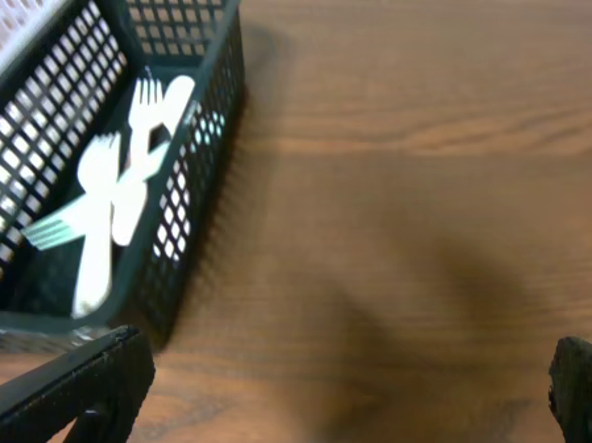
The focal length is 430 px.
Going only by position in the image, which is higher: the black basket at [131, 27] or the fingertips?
The black basket at [131, 27].
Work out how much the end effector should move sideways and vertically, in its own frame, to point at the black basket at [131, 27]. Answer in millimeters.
189 mm to the left, 62 mm up.
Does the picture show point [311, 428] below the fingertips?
Yes.
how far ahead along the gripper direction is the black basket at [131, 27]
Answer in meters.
0.323 m.
